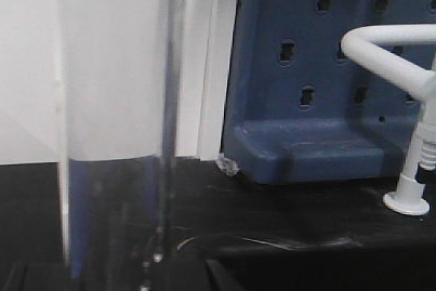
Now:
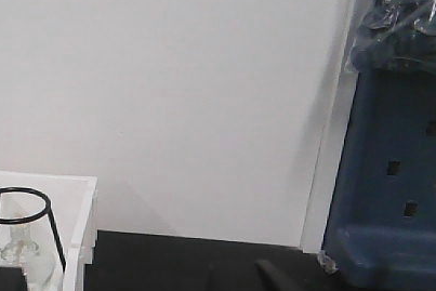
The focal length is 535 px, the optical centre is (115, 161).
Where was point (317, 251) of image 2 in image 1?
[215, 156]
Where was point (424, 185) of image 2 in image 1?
[320, 67]
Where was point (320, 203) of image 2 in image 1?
[214, 103]
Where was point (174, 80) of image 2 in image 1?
out of view
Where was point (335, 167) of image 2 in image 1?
[227, 58]
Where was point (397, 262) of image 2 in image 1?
[300, 151]
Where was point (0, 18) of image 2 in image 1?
out of view
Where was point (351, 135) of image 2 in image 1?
[240, 17]
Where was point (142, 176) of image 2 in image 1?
[10, 93]
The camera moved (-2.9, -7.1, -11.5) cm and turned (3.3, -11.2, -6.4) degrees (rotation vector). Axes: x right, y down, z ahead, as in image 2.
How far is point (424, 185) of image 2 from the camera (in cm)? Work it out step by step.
Same point in image 1: (320, 67)
Lens distortion: too large to triangulate
Depth ≈ 69.3 cm
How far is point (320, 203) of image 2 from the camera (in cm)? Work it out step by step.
Same point in image 1: (214, 103)
Lens distortion: small
Without the rotation = (214, 103) rotated by (-3.3, 11.2, 6.4) degrees = (331, 150)
Disparity in y = 150 - 203 = -53 px
Pixels from centre = 150 - 161 = -11 px
Depth = (focal length * move down - pixels from centre * move ahead) / disparity = (535 * (-7.1) - (-11) * (-11.5)) / (-53) = (-3798.5 - 126.5) / (-53) = -3925 / (-53) = 74.1 cm
